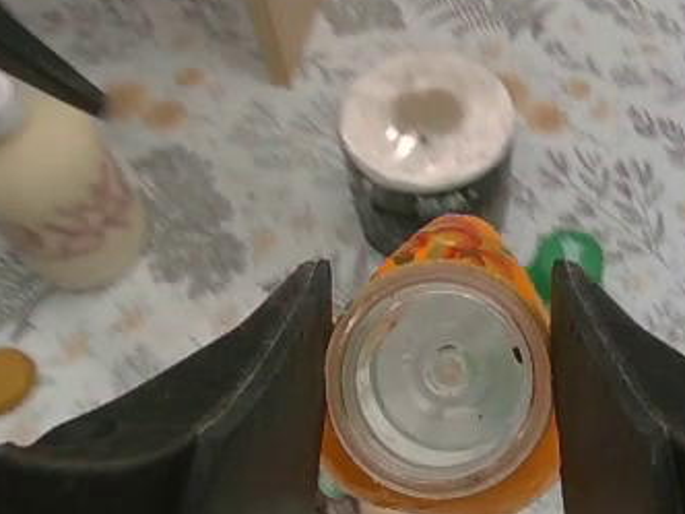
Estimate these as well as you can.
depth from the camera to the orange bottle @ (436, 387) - 14 cm
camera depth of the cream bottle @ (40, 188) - 46 cm
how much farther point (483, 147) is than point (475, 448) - 30 cm
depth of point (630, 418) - 8 cm
